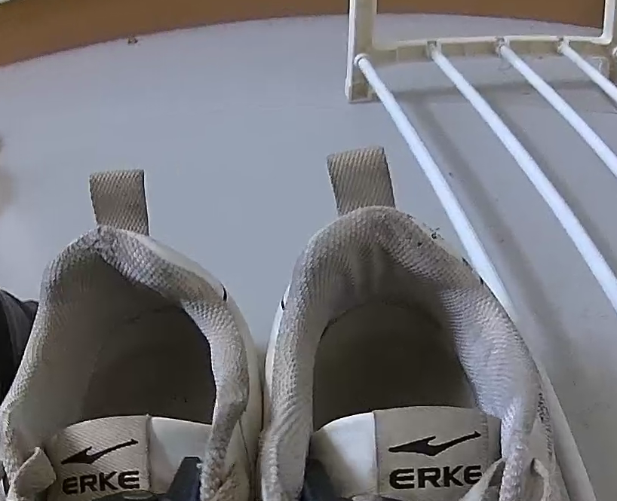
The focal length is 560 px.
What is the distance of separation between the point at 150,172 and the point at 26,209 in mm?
99

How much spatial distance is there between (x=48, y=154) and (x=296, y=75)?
0.225 metres

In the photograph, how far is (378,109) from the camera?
0.433 m

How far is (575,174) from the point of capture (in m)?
0.359

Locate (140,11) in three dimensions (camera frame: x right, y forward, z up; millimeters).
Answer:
(-186, 595, 285)

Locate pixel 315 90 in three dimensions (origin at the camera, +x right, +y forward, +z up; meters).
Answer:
(0.008, 0.463, 0.136)

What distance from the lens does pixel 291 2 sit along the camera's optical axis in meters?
0.591

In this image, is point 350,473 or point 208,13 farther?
point 208,13

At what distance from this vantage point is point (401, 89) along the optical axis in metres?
0.454

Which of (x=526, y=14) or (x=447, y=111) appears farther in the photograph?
(x=526, y=14)

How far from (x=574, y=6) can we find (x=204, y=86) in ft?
1.426

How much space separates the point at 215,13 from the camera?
0.601 metres

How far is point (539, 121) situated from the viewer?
1.334 feet

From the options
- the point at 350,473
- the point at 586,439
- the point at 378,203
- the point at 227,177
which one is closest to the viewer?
the point at 350,473

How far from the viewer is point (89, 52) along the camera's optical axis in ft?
1.993

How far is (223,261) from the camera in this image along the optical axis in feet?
1.048

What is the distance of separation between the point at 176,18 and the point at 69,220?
0.346m

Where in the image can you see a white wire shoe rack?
[600,145]
